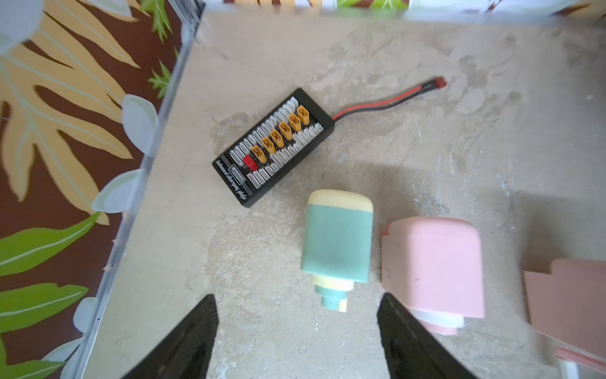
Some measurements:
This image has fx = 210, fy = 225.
How far from the camera would you say the pink sharpener at pixel (x=430, y=248) is?

about 0.154 m

need width of the teal sharpener at pixel (x=335, y=258)

about 0.051 m

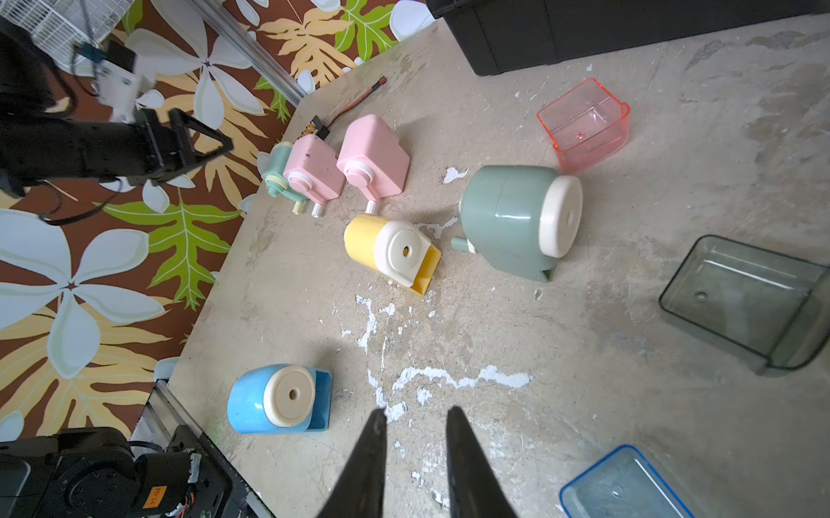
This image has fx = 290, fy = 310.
How far from the camera would you say the yellow sharpener at pixel (x=387, y=245) is?

about 0.237 m

need width of the yellow sharpener at pixel (x=387, y=245)

about 0.046 m

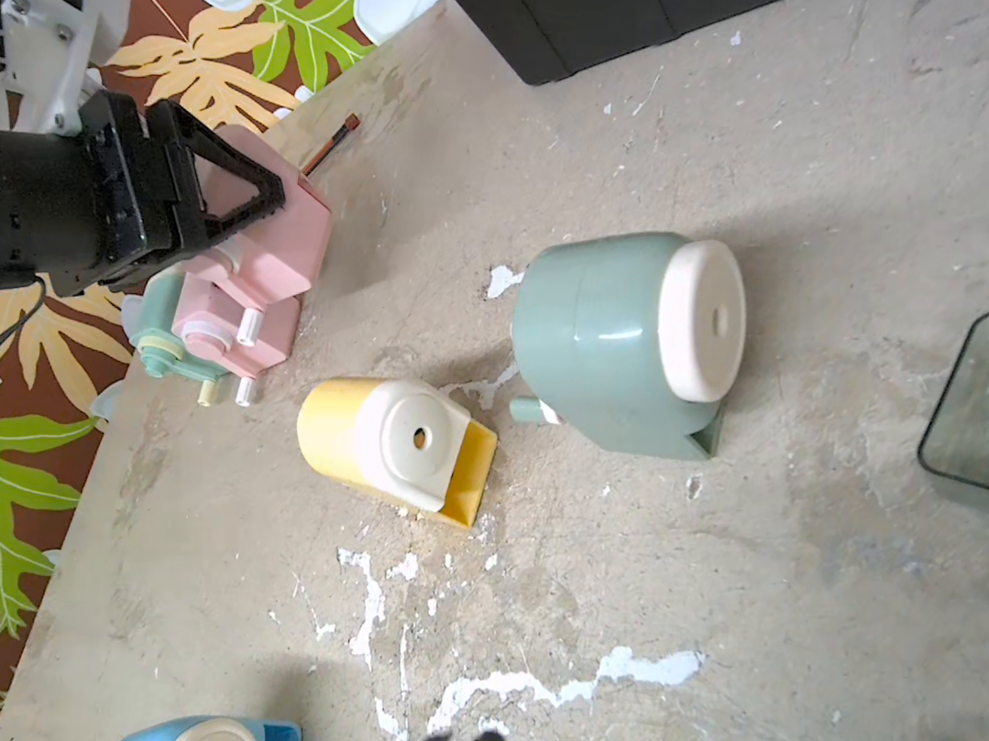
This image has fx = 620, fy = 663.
How far from the camera would you say the cream-and-yellow pencil sharpener is?

about 0.253 m

need width of the cream-and-yellow pencil sharpener

about 0.048 m

